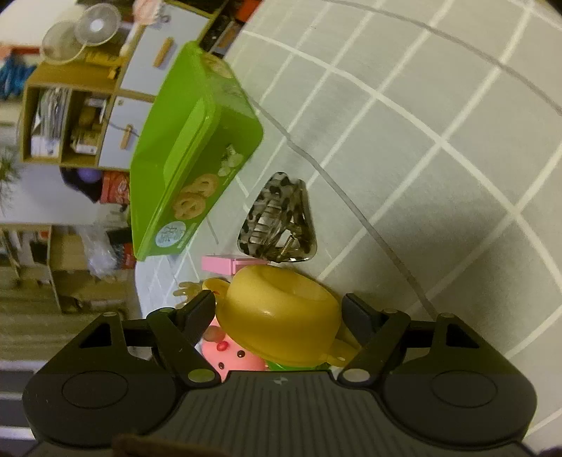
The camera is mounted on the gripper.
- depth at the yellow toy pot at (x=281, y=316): 11.7 centimetres
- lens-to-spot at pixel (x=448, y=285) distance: 11.9 centimetres
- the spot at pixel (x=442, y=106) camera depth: 12.0 centimetres
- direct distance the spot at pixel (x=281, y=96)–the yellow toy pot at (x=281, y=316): 19.8 centimetres
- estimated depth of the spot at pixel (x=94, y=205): 141.1 centimetres
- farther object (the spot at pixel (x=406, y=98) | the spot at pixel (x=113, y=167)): the spot at pixel (x=113, y=167)
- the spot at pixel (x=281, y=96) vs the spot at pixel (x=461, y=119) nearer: the spot at pixel (x=461, y=119)
